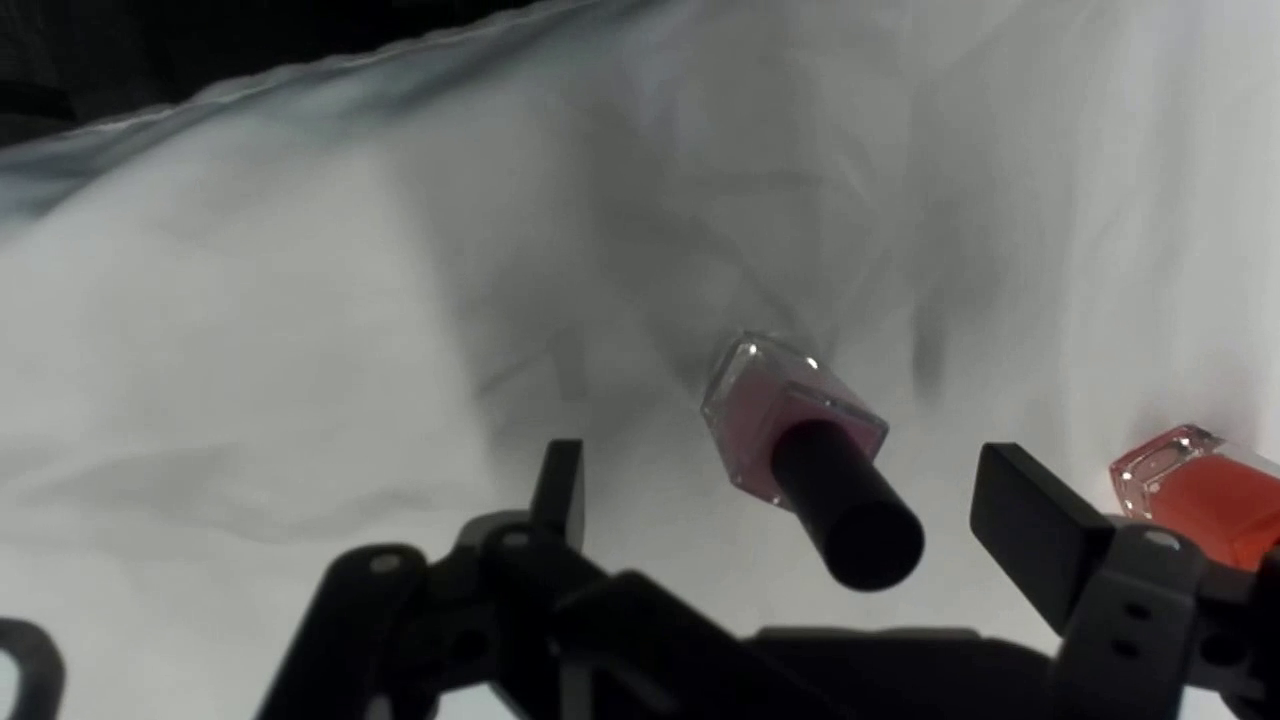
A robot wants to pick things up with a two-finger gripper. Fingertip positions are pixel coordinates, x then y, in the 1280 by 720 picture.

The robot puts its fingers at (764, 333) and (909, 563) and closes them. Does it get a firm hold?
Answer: Yes

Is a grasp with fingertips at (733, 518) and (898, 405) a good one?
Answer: Yes

